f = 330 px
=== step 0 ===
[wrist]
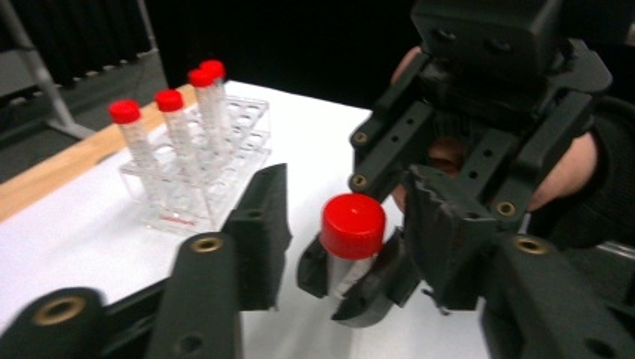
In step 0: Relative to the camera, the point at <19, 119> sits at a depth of 164.3 centimetres.
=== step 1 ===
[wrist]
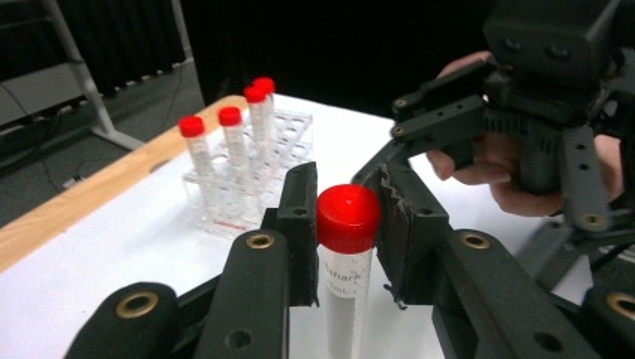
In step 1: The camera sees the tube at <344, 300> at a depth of 10.7 centimetres.
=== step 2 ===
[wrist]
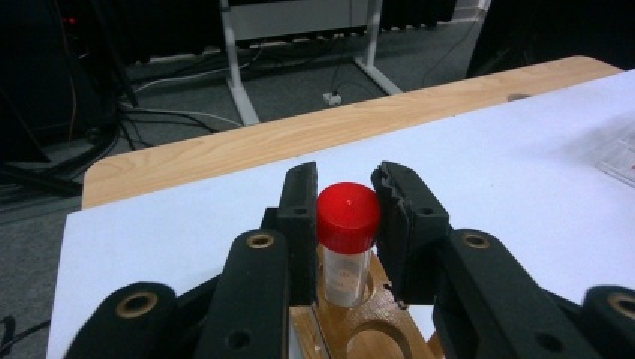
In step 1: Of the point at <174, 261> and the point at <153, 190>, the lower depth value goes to the point at <174, 261>.
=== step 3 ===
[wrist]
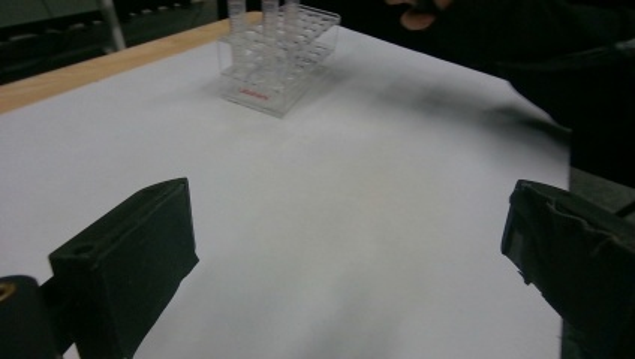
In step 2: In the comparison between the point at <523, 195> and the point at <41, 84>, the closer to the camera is the point at <523, 195>.
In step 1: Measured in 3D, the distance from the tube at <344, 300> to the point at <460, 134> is 12.0 centimetres.
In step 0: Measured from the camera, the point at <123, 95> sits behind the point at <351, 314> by 176.6 centimetres.
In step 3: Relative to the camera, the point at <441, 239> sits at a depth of 26.3 centimetres.
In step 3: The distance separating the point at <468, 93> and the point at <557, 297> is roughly 44.7 centimetres.
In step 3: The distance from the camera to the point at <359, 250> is 24.8 centimetres.
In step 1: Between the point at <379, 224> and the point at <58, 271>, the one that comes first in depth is the point at <379, 224>.
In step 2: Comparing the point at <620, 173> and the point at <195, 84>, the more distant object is the point at <195, 84>.
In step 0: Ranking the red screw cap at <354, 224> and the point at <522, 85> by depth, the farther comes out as the point at <522, 85>.
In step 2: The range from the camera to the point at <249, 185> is 29.2 centimetres.
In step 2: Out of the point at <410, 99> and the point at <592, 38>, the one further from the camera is the point at <592, 38>.
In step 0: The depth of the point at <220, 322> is 5.0 centimetres.
